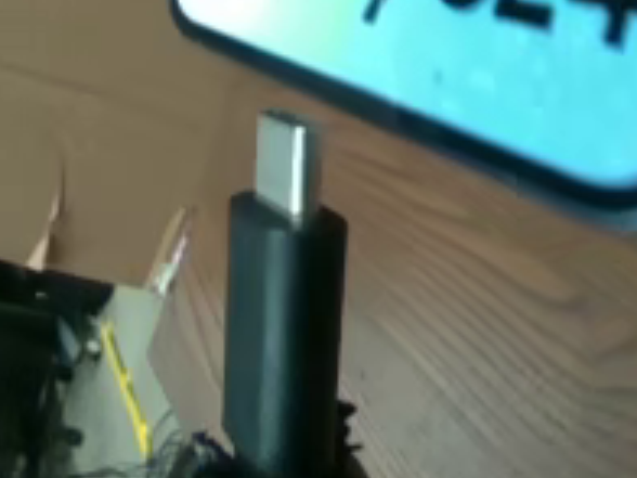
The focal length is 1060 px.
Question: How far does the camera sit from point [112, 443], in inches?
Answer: 127.6 inches

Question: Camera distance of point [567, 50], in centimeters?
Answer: 6.2 centimeters

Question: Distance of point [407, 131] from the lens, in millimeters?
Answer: 74 millimeters

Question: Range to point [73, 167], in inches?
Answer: 32.6 inches

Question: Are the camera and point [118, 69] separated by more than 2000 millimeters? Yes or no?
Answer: no

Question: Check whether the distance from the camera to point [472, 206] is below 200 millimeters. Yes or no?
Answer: no

